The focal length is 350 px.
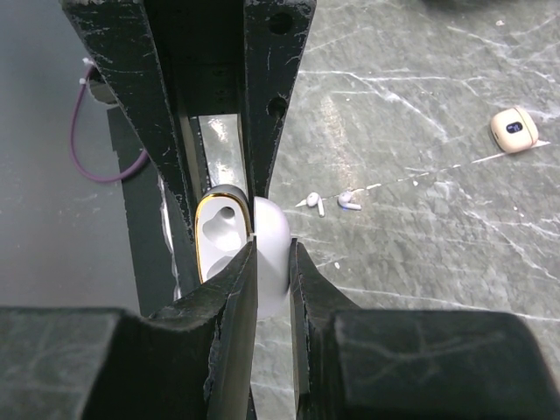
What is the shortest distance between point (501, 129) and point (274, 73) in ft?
1.308

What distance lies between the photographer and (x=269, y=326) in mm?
413

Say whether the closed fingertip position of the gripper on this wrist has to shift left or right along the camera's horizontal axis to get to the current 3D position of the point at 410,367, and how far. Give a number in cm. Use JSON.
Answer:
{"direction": "right", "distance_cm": 1.6}

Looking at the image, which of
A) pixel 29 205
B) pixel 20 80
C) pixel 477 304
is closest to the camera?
pixel 477 304

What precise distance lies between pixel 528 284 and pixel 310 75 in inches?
14.83

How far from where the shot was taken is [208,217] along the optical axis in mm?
147

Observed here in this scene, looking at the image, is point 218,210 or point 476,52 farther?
point 476,52

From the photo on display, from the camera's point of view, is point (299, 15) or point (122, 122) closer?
point (299, 15)

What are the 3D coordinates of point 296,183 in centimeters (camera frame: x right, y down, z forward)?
(1.3, -3.2, 44.6)

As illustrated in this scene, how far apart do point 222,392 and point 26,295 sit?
0.508 meters

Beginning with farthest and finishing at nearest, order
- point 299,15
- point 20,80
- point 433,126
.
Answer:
point 20,80
point 433,126
point 299,15

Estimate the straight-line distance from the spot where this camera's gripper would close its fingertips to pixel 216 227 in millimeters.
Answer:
27

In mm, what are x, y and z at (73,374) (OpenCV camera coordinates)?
(-19, 15, 30)

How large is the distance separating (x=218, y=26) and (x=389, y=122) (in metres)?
0.369

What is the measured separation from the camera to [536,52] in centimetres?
45.1

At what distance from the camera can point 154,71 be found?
0.112 metres

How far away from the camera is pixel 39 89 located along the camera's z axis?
0.510 m

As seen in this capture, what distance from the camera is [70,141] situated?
19.18 inches

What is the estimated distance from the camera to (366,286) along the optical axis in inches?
16.22

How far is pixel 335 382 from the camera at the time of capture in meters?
0.031

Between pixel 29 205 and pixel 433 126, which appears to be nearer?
pixel 433 126

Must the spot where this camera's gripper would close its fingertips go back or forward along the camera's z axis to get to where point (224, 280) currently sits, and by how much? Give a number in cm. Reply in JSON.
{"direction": "back", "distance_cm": 5.0}

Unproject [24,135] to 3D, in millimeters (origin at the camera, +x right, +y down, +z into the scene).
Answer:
(-383, -107, 497)

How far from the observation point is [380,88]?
461 millimetres

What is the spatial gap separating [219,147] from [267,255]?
35.8cm

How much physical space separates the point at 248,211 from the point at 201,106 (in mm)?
65

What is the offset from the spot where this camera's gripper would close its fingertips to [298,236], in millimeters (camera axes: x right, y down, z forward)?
(21, 17, 282)
